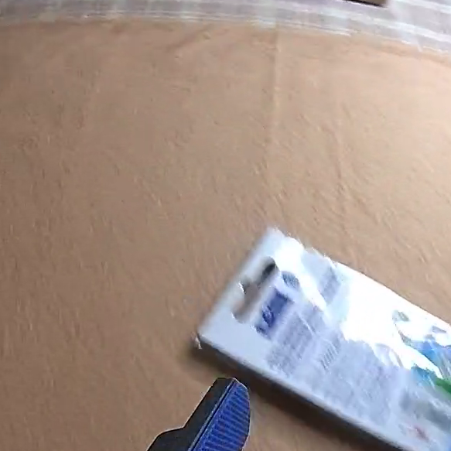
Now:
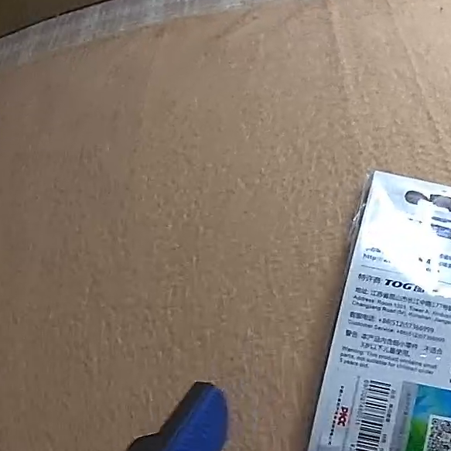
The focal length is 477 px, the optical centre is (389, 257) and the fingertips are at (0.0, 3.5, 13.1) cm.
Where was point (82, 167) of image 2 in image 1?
[22, 150]
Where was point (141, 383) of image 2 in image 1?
[46, 368]
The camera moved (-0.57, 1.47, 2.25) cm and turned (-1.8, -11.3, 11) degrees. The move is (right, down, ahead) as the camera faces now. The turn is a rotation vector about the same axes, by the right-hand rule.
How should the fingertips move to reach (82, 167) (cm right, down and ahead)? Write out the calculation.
Same point in image 1: (22, 150)
Lens distortion: too large to triangulate
Estimated depth ~ 17.8 cm
Right of the camera ~ -13.7 cm
Down from the camera ~ -4.0 cm
From the fingertips = (right, down, depth) - fingertips = (-13.7, -4.0, 17.8) - (0.0, 3.5, 13.1) = (-13.7, -7.5, 4.7) cm
Between the fingers? no
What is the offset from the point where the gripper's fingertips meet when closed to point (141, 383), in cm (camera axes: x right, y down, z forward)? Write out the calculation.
Same point in image 1: (46, 368)
Lens distortion: too large to triangulate
Estimated depth ~ 14.0 cm
Right of the camera ~ -8.3 cm
Down from the camera ~ 4.2 cm
From the fingertips = (right, down, depth) - fingertips = (-8.3, 4.2, 14.0) - (0.0, 3.5, 13.1) = (-8.3, 0.7, 0.9) cm
Between the fingers? no
